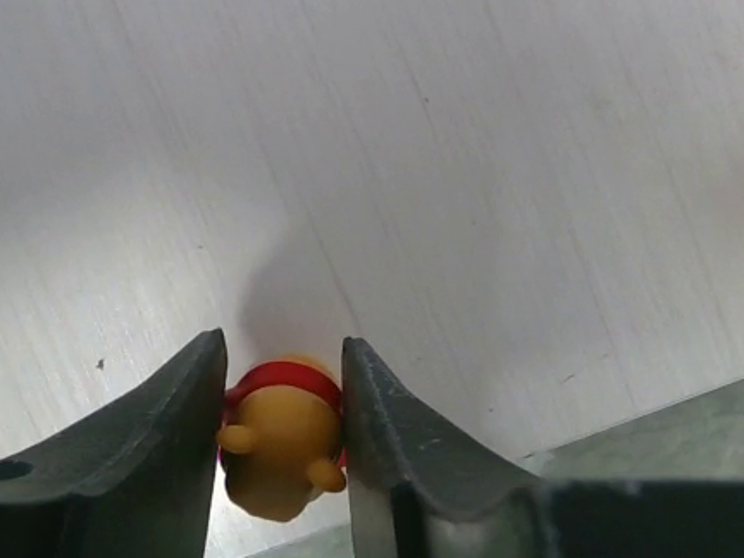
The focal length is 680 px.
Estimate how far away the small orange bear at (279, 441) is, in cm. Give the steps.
Actual size: about 3.2 cm
Endpoints: (275, 361), (285, 523)
Size in the image = sqrt((285 - 275)^2 + (523 - 361)^2) = 162 px
Distance from the camera = focal length * actual size / size in the image = 680 * 3.2 / 162 = 13.4 cm
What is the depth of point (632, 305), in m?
0.158
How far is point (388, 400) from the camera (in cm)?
10.4
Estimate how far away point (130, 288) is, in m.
0.170
